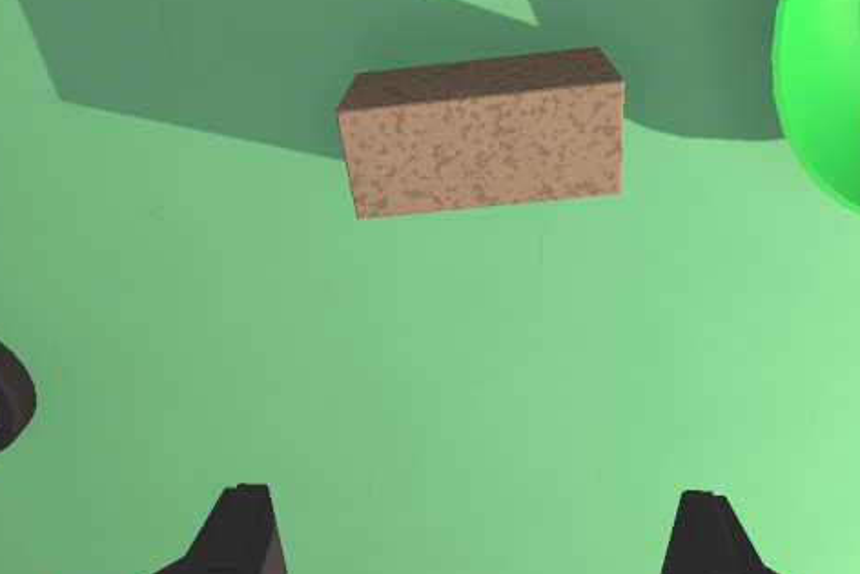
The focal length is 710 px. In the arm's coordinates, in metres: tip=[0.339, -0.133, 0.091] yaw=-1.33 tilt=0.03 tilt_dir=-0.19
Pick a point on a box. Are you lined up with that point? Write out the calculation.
Box: at (483, 133)
Going straight down, the gripper lands at: (471, 172)
Gap right in the picture ≈ 0.004 m
Gap up in the picture ≈ 0.016 m
Picture right, in the arm's axes = (cos(yaw), sin(yaw)) = (cos(-1.33), sin(-1.33)) = (0.238, -0.971)
Picture up, in the arm's axes = (-sin(yaw), cos(yaw)) = (0.971, 0.238)
Move = gap right × picture right + gap up × picture up = 0.004 × (0.238, -0.971) + 0.016 × (0.971, 0.238) = (0.016, 0.000) m
Goal = tip + move = (0.339, -0.133) + (0.016, 0.000) = (0.355, -0.133) m
Length of the move = √(0.016² + 0.000²) = 0.016 m
Lined up (within 0.02 m)? 0.016 < 0.02, so yes
